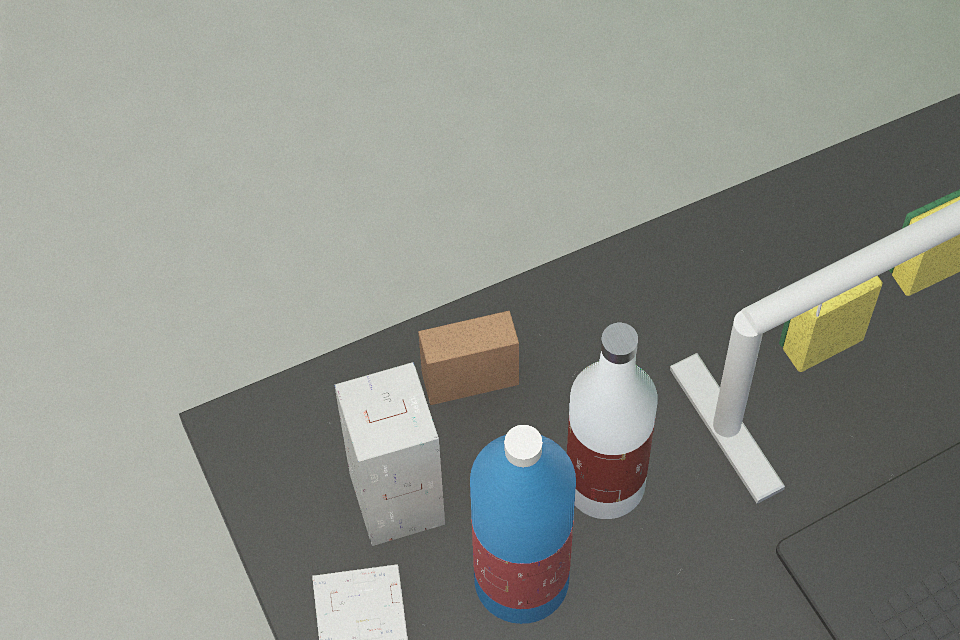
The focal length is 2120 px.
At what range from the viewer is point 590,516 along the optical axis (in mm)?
1988

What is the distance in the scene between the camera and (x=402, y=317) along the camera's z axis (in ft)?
9.269

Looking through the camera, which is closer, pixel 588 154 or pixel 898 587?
pixel 898 587

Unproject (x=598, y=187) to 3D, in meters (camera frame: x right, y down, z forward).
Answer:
(0.163, -0.182, 2.913)

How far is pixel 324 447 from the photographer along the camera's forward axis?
2024 mm

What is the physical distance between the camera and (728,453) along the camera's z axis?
6.573 ft

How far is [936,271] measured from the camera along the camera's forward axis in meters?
1.950

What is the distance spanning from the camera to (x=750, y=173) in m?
2.920

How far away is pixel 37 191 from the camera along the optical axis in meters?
2.922

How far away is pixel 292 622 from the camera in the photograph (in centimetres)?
194.4

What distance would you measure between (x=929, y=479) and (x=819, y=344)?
17.0 centimetres

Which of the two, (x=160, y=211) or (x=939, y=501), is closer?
(x=939, y=501)

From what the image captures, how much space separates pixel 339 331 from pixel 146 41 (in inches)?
21.71

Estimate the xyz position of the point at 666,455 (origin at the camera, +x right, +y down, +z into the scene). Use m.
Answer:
(0.178, 0.129, 2.015)

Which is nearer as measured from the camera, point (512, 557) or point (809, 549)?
point (512, 557)

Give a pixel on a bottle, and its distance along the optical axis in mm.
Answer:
[611, 427], 1813 mm

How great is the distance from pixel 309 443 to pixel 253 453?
0.054m

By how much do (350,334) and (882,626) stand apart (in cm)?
107.4
